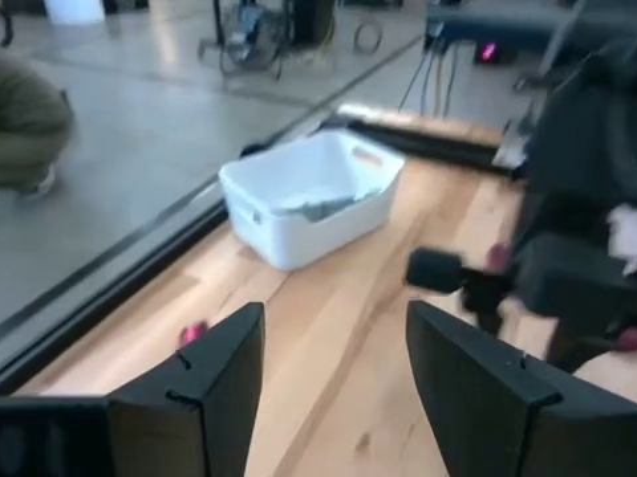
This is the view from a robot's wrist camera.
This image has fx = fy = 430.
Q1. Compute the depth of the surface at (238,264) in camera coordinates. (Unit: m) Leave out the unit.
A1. 0.49

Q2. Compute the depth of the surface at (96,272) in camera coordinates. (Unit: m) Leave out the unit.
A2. 1.69

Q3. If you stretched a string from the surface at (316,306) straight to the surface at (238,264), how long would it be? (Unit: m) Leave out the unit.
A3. 0.11

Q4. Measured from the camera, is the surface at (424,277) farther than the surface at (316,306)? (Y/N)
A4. N

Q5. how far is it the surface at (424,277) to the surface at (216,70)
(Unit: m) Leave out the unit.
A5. 3.89

